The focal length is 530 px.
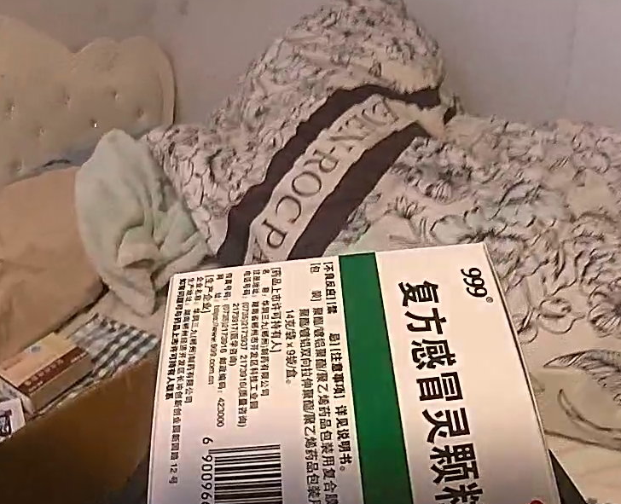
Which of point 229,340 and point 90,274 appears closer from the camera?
point 229,340

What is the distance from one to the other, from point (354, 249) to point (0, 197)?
1.963ft

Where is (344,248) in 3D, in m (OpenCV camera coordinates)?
(0.036, -0.004, 0.565)

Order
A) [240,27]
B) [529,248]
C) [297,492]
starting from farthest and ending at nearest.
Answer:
1. [240,27]
2. [529,248]
3. [297,492]

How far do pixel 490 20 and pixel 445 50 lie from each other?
0.451ft

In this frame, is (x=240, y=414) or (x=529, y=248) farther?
(x=529, y=248)

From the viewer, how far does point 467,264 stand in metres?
0.117

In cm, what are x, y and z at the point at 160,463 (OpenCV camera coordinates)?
(-2.9, 3.9, 9.2)

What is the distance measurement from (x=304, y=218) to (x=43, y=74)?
3.709 feet

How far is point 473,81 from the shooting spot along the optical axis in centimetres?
118.1

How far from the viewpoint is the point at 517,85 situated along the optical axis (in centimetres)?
112.5

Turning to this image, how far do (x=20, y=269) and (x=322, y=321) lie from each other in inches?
26.28

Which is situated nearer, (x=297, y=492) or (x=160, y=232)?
(x=297, y=492)

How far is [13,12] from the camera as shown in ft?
4.035

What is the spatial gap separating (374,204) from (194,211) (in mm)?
235

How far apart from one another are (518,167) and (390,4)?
0.542 metres

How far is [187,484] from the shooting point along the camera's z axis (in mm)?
88

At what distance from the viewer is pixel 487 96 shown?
1.172 meters

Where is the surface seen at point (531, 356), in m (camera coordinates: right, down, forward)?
(0.216, 0.099, 0.476)

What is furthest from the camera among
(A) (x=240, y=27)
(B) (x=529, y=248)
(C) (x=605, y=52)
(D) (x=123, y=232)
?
(A) (x=240, y=27)

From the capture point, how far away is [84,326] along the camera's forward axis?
67.5 centimetres

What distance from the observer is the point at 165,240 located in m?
0.743

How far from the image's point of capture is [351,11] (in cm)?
93.8
